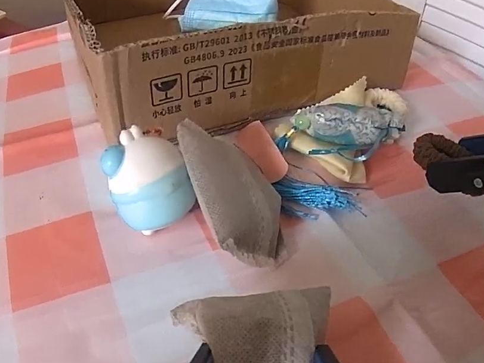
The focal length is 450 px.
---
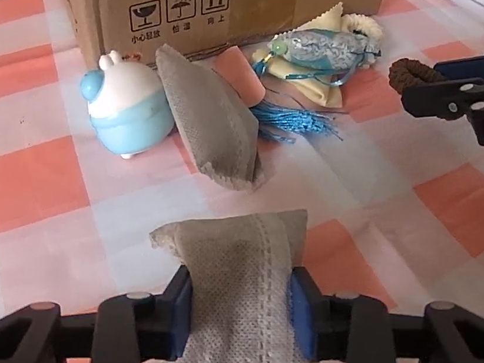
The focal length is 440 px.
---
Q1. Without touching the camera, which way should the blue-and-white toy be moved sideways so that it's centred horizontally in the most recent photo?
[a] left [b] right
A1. b

